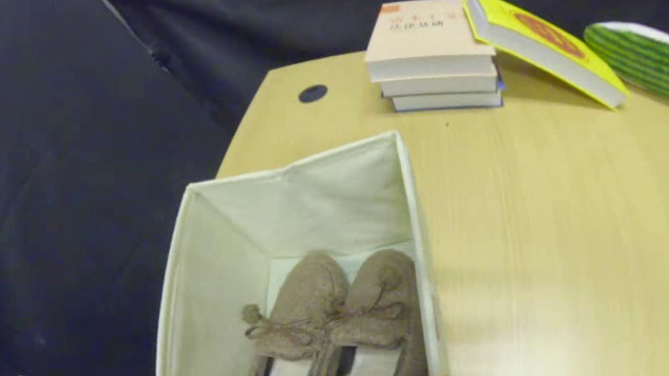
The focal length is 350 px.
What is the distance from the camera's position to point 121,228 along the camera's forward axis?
2.433 feet

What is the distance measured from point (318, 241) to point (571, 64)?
1.411 feet

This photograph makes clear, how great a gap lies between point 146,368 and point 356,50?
1.050 metres

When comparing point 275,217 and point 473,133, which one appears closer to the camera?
point 275,217

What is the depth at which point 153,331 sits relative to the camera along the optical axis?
76.2cm

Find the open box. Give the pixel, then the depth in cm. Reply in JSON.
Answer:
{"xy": [220, 285], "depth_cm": 29.1}

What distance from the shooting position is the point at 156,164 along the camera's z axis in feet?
2.716

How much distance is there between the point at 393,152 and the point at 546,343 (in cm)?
25.1

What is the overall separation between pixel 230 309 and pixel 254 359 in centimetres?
6.3

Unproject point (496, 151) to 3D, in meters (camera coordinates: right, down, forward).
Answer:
(0.206, -0.062, 0.415)

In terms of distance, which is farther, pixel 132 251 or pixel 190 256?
pixel 132 251

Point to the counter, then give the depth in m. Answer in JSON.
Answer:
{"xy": [622, 285], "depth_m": 0.253}

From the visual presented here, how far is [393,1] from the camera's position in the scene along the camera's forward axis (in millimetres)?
597

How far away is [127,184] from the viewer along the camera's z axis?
2.481ft

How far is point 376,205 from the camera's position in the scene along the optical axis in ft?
0.978

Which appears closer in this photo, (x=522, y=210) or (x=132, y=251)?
(x=522, y=210)

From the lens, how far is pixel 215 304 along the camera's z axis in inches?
10.93

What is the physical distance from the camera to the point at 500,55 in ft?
1.785

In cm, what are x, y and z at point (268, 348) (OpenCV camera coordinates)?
(-6.7, 16.7, 28.8)
